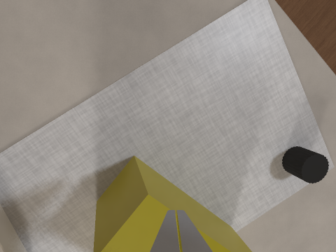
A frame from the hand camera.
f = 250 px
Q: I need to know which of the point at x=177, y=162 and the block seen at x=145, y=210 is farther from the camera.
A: the point at x=177, y=162
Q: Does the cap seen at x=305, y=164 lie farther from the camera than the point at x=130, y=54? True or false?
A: true
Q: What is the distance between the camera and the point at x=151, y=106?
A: 22.9 cm
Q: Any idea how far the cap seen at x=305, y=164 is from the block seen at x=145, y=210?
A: 17.3 cm
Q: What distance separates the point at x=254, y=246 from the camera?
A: 29.4 cm
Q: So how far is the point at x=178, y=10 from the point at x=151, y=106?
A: 8.8 cm
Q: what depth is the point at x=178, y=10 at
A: 22.0 cm
